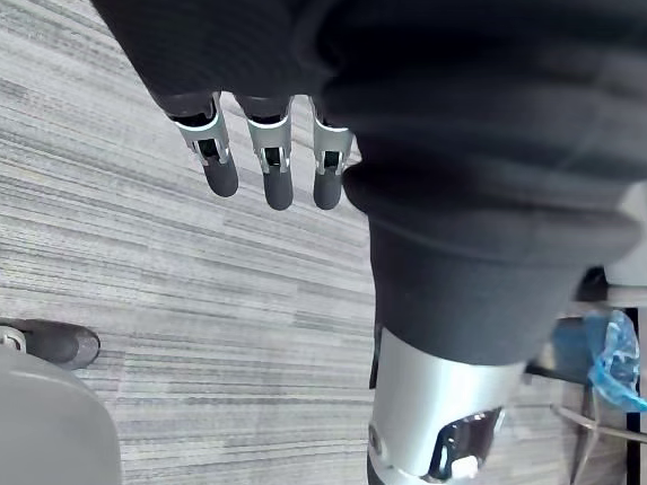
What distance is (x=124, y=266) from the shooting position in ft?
1.821

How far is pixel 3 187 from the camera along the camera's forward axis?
494 millimetres

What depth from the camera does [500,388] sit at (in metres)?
0.072

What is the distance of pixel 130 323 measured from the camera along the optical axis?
0.553m

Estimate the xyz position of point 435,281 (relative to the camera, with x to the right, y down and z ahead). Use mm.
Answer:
(20, 7, 61)

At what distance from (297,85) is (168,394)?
62.2 cm

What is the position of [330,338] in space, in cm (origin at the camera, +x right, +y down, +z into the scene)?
(1.5, 20.8, 73.0)

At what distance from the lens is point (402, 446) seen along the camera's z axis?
81mm

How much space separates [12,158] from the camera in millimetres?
501

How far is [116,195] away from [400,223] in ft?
1.992

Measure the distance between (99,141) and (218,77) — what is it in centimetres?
58.7

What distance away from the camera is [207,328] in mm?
609

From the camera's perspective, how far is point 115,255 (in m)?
0.551

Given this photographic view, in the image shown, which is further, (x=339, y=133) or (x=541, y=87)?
(x=339, y=133)

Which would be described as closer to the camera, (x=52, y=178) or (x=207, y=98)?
(x=207, y=98)

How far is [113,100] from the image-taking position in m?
0.568

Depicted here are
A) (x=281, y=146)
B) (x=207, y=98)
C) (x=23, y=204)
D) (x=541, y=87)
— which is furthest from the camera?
(x=23, y=204)

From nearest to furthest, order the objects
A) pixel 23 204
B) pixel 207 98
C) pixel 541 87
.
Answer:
pixel 541 87, pixel 207 98, pixel 23 204

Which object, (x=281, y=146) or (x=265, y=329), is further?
(x=265, y=329)

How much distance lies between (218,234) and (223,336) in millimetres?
185

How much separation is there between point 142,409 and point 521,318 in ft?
2.089

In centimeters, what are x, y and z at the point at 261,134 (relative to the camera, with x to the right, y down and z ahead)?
(-2.7, -4.6, 15.0)

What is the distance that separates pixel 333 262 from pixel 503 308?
690mm
